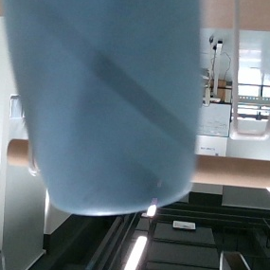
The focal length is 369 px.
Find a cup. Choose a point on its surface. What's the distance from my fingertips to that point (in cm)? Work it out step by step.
Where the fingertips would meet: at (114, 258), depth ≈ 16.4 cm
Cup: at (101, 48), depth ≈ 11.2 cm
Ahead = object depth - fingertip depth = 11.2 - 16.4 = -5.2 cm
Right of the fingertips ≈ -0.1 cm
Down from the fingertips ≈ -8.4 cm
Straight-line distance = √(ahead² + right² + down²) = √((-5.2)² + (-0.1)² + (-8.4)²) = 9.9 cm
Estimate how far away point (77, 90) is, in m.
0.116
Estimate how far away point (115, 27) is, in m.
0.111
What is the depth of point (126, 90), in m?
0.115
